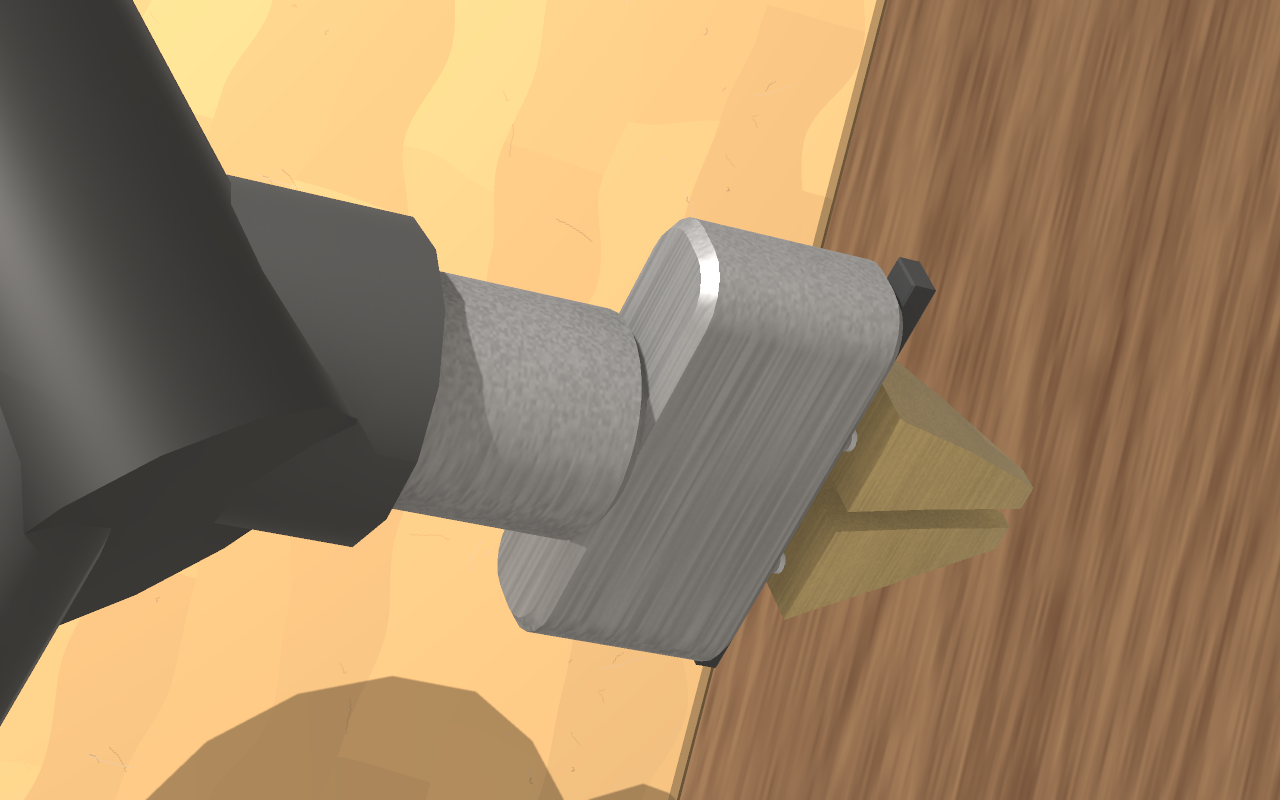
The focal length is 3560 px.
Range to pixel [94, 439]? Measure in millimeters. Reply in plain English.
Roughly 627 mm from the viewpoint.

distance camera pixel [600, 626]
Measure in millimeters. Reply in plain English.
The depth is 748 mm.

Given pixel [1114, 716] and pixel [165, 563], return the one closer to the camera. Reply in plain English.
The nearer one is pixel [165, 563].

